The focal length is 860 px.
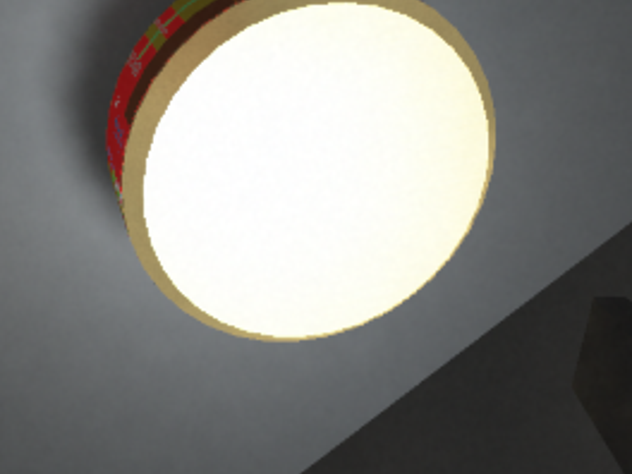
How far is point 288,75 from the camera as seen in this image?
0.172 m

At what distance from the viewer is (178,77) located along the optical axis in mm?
165

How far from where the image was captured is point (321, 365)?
0.834ft

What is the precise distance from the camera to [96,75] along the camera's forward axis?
0.193 meters
